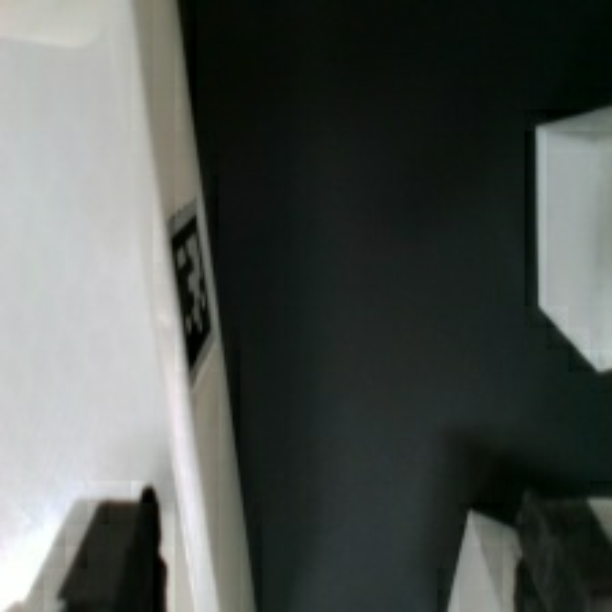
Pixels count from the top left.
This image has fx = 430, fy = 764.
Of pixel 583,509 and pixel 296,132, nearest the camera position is pixel 583,509.
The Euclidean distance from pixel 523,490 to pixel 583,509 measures 6.7 cm.
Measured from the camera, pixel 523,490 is 13.9 cm away.
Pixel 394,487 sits 14.1 cm from the camera.
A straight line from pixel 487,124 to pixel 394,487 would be 6.9 cm long.
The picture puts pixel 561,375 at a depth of 13.3 cm.
